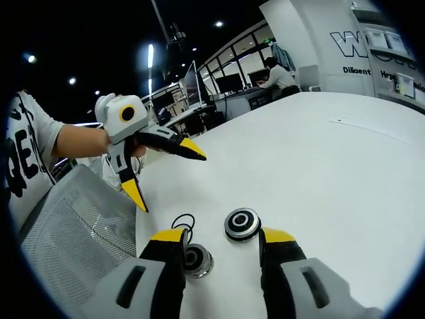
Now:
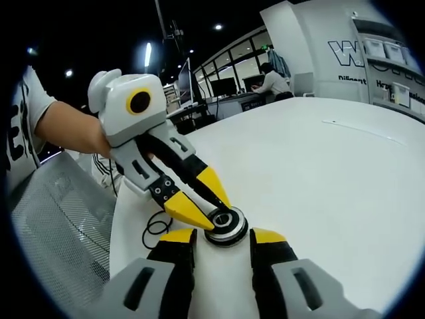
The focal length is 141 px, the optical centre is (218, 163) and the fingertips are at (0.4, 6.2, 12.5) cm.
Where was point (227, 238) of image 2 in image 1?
[245, 235]
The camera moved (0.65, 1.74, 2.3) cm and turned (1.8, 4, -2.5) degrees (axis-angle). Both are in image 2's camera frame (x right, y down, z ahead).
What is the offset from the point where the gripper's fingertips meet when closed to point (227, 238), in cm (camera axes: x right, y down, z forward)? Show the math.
In image 1: (245, 235)
Lens distortion: too large to triangulate
Depth ≈ 11.2 cm
Right of the camera ≈ 0.8 cm
Down from the camera ≈ 6.7 cm
Offset = (right, down, depth) - fingertips = (0.8, 6.7, 11.2) - (0.4, 6.2, 12.5) = (0.4, 0.5, -1.3) cm
Would the fingertips close on that exact spot? yes
